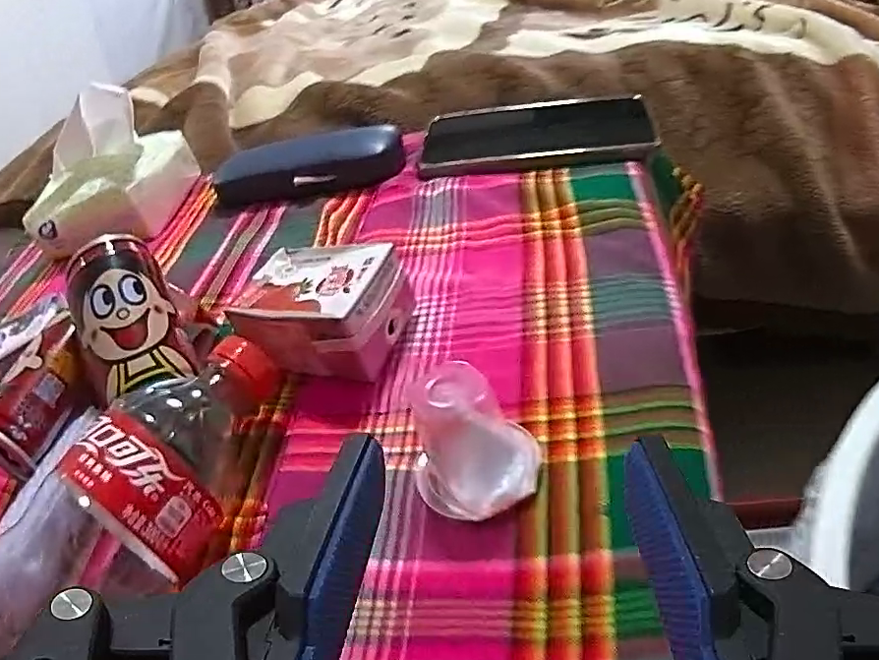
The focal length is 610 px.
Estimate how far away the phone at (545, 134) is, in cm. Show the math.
Actual span ≈ 15.4 cm
Edge pixels: (422, 146), (653, 125)
Span in pixels = sqrt((653 - 422)^2 + (146 - 125)^2) = 232 px
Distance = focal length * actual span / span in pixels = 610 * 15.4 / 232 = 40.5 cm
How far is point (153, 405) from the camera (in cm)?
18.5
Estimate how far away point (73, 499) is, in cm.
15.0
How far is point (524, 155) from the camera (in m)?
0.37
